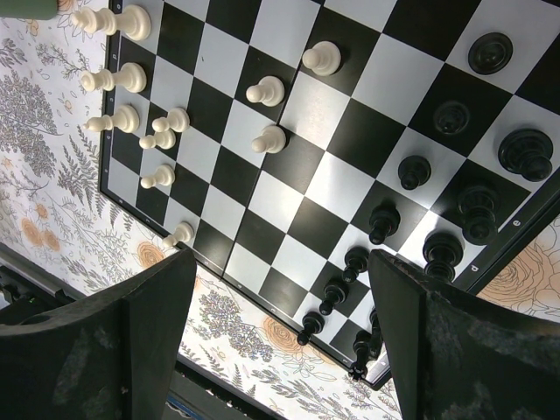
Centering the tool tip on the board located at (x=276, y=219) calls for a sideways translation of 0.1in to the left.
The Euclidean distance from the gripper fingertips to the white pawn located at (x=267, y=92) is 3.5in.
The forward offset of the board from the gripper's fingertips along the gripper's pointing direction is 2.4in.
